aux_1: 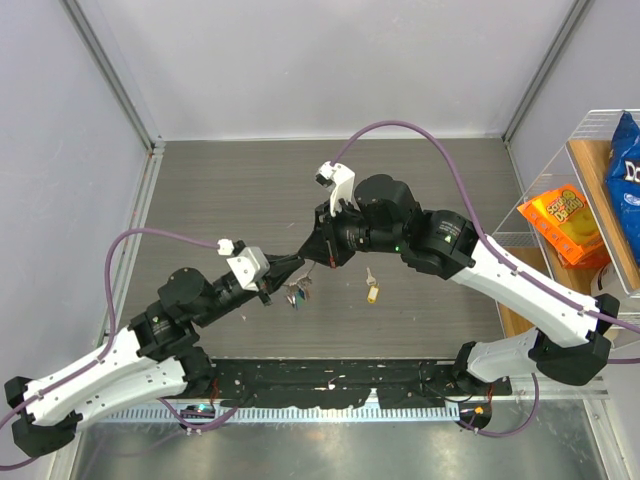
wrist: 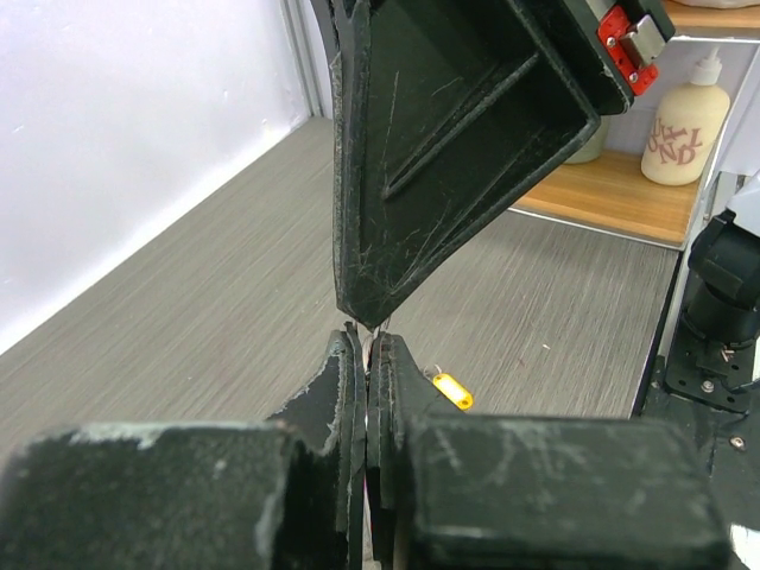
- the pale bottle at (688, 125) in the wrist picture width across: 3 in
